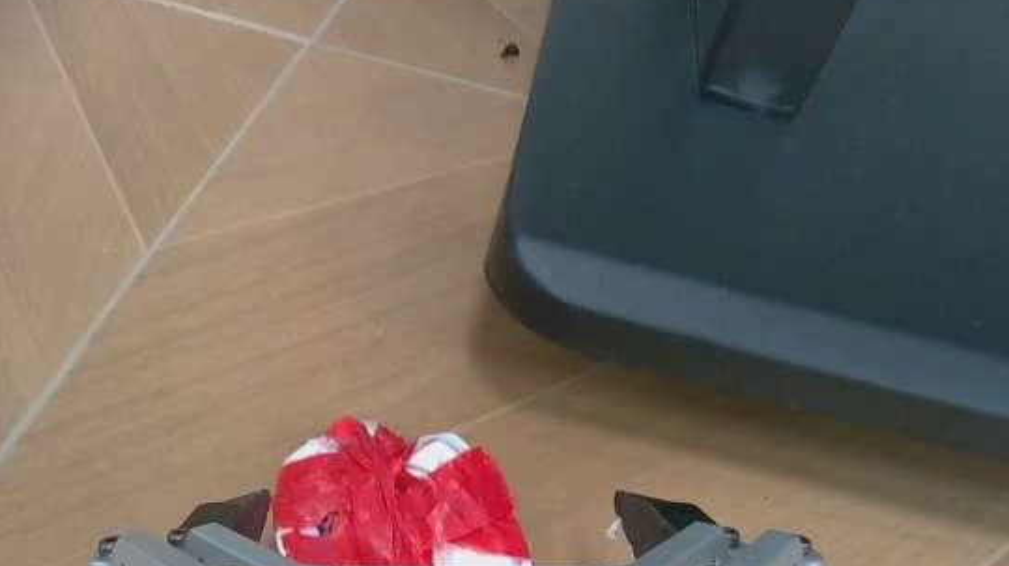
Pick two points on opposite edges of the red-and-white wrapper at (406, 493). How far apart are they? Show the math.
Physical span ≈ 7.4 cm
Edge pixels: (277, 491), (511, 496)
Span in pixels = sqrt((511 - 277)^2 + (496 - 491)^2) = 234 px
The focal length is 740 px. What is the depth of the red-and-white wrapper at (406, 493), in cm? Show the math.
Depth = focal length * physical span / span in pixels = 740 * 7.4 / 234 = 23.4 cm
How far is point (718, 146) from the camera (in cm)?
27.7
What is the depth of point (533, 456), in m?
0.285
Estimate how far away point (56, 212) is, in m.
0.336
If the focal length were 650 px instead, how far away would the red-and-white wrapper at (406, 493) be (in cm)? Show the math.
Depth = focal length * physical span / span in pixels = 650 * 7.4 / 234 = 20.6 cm
